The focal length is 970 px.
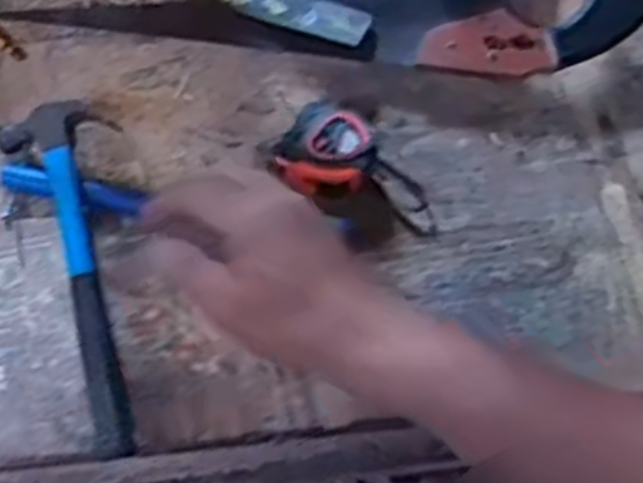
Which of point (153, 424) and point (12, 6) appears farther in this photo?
point (12, 6)

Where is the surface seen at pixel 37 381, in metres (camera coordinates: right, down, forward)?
(-0.203, 0.102, 0.680)

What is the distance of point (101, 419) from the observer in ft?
2.18

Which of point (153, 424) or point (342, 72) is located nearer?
point (153, 424)

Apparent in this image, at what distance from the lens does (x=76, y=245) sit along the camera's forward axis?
0.70 meters

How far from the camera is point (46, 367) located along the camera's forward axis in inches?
26.90

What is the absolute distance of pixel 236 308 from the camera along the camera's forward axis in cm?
52.7

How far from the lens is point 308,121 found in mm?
773

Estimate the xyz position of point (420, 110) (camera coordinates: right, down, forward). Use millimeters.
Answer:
(75, -108, 836)

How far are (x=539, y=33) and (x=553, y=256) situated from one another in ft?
0.60

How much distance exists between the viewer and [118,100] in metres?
0.79

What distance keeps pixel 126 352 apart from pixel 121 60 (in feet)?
0.84

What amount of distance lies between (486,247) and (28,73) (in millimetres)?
389

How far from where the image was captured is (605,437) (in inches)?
18.53

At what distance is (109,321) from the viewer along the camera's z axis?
705 millimetres

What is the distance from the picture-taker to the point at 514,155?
843 millimetres

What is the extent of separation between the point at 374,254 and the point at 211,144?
0.15 metres

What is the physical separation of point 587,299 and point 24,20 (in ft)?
1.65

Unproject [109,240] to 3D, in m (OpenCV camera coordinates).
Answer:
(-0.163, 0.000, 0.734)

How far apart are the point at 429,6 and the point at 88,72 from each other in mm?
284
